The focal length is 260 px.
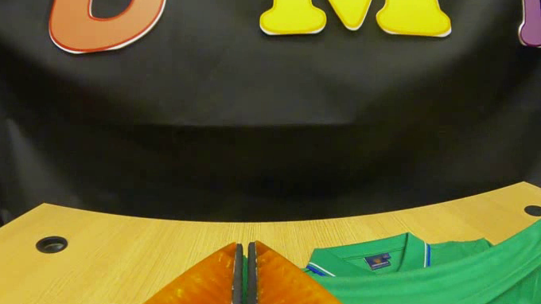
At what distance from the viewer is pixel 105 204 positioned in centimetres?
45.2

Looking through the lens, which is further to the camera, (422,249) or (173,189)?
(173,189)

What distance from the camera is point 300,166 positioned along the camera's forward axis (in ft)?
1.422

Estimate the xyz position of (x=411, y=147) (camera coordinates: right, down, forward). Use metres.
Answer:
(0.267, -0.002, 0.431)

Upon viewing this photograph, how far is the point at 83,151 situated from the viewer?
40.5 cm

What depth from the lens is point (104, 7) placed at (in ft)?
1.068

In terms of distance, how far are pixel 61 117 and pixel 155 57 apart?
24.6 cm

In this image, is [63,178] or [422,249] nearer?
[422,249]

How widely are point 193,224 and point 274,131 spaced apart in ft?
0.714

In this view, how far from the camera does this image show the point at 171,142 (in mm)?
411

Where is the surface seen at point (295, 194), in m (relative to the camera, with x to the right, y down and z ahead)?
(0.046, 0.088, 0.455)

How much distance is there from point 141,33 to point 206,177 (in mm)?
310

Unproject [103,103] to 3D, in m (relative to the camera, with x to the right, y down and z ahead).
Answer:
(-0.297, -0.091, 0.375)

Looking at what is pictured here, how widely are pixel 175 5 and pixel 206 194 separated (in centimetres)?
38.4

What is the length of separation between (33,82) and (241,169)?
481 mm

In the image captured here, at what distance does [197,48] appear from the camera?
36.4 centimetres

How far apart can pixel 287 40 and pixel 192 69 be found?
16.2 centimetres

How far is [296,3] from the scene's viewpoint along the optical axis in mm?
347

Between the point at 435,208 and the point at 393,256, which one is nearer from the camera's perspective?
the point at 393,256

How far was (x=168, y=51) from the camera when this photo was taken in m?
0.361

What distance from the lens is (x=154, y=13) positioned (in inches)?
13.38
